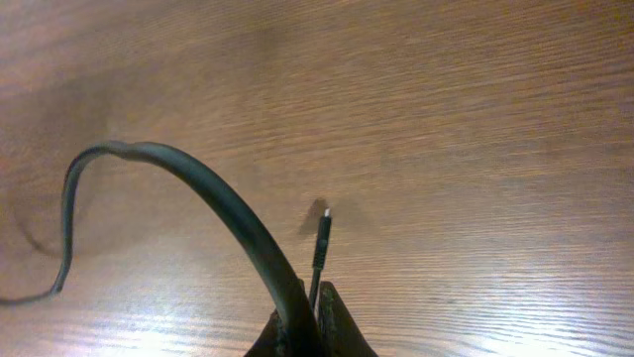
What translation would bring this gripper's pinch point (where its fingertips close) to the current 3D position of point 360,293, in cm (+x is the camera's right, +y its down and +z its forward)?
(3.7, 5.7, 16.0)

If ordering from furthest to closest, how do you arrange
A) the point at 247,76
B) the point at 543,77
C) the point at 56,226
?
the point at 56,226 > the point at 247,76 > the point at 543,77

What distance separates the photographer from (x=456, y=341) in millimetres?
238

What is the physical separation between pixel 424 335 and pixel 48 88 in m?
0.424

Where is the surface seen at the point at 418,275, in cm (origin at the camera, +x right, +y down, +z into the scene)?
(7.9, 7.4, 24.2)

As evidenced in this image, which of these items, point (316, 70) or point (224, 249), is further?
point (224, 249)

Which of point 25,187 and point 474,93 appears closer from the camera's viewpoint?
point 474,93

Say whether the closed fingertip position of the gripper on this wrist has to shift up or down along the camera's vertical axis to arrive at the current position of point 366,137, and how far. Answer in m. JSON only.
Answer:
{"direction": "up", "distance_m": 0.065}

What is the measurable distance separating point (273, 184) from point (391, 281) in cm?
12.1

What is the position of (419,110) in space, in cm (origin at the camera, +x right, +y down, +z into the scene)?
(7.7, -4.9, 23.4)

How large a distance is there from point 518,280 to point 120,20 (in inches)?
15.70

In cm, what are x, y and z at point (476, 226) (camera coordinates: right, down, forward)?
(11.6, 3.5, 22.8)

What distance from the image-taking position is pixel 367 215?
9.81 inches

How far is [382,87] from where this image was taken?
239 millimetres

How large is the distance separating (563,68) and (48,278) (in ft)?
1.662

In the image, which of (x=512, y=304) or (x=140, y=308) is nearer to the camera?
(x=512, y=304)

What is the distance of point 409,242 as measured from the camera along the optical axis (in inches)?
9.52

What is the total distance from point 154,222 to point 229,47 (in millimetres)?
176

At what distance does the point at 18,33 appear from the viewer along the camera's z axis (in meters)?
0.332

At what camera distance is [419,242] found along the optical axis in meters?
0.240

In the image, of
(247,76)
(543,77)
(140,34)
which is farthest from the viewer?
(140,34)

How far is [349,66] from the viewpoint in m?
0.245

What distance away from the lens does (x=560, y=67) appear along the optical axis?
0.209 metres

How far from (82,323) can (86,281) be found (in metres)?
0.048

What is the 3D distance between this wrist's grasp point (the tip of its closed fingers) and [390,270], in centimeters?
16.7

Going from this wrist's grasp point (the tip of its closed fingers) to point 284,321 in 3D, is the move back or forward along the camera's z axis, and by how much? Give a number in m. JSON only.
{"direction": "back", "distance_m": 0.027}

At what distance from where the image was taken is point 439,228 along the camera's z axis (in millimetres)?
235
